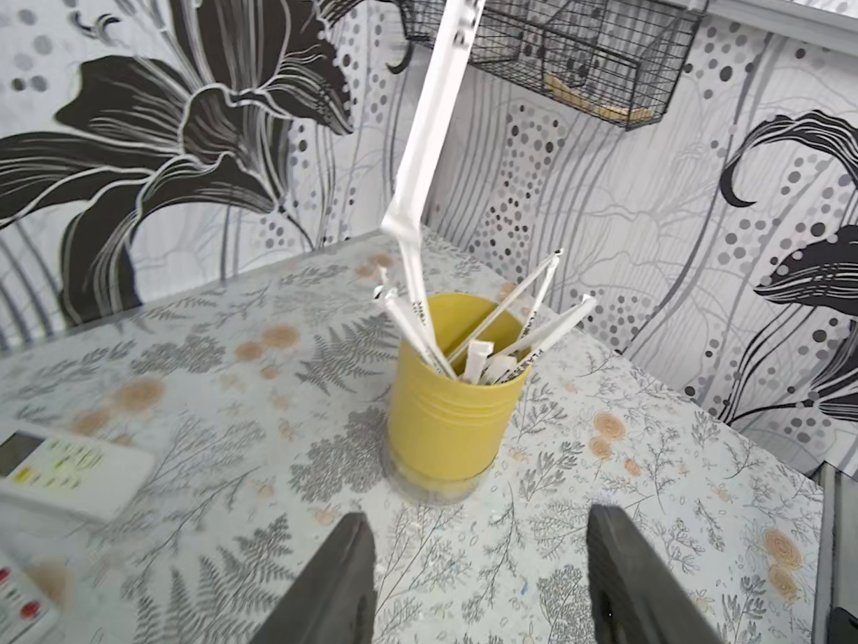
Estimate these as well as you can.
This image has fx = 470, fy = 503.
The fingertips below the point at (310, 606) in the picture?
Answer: no
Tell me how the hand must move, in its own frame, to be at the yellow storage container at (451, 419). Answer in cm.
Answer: left by 1.9cm, down by 18.7cm and forward by 22.0cm
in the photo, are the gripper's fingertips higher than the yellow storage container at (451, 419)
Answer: no
